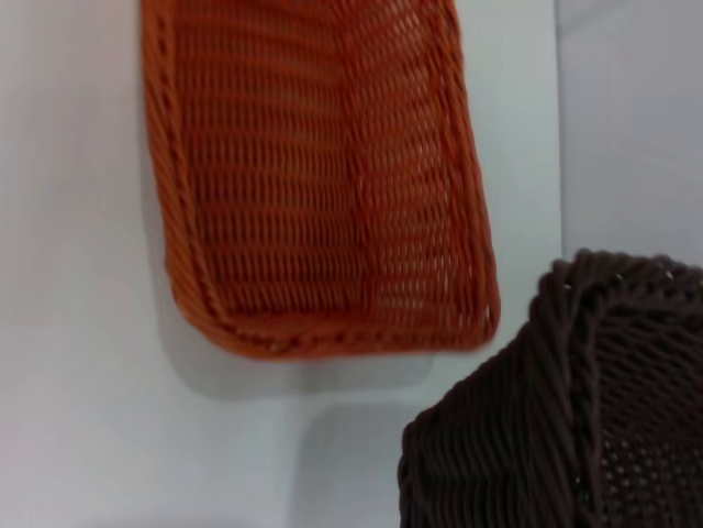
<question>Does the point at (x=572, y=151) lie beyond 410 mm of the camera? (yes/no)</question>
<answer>Yes</answer>
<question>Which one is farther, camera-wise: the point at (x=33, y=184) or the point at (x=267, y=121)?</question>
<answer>Farther: the point at (x=267, y=121)</answer>
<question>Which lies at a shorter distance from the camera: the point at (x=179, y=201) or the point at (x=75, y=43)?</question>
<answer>The point at (x=179, y=201), by the look of it.</answer>
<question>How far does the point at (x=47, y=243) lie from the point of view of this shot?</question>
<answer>Its depth is about 330 mm.</answer>
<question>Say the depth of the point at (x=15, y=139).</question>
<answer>Close to 332 mm.</answer>
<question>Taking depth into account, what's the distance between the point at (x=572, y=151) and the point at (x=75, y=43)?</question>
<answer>It's about 459 mm.</answer>
